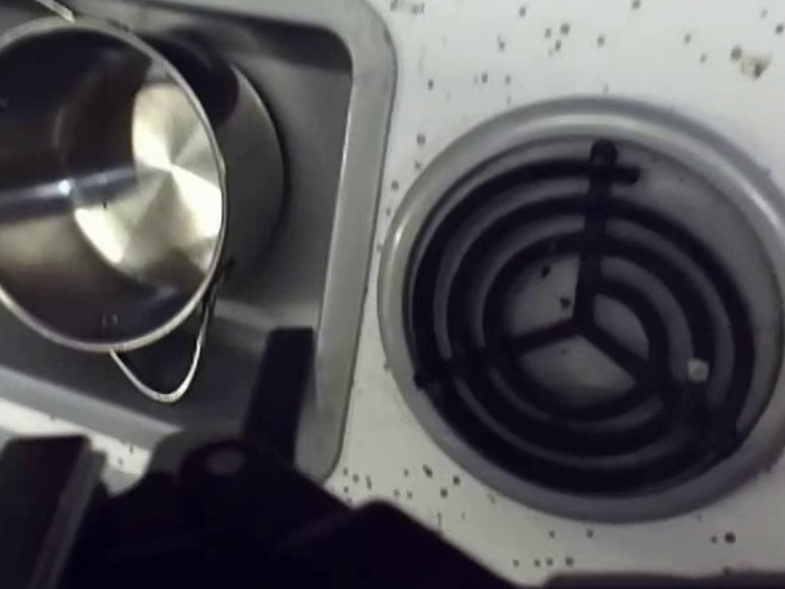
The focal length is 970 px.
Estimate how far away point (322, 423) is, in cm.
35.1
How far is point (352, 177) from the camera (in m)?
0.327
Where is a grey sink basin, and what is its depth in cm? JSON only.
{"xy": [308, 13], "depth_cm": 32.0}
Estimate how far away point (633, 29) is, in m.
0.285
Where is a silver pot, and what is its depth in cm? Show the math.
Pixel: (114, 153)
Opposite edges: (16, 314), (166, 38)
Apparent span = √((166 - 16)² + (314 - 38)²) = 314 px
True span ≈ 12.6 cm
Distance = focal length · true span / apparent span = 970 · 12.6 / 314 = 38.9 cm
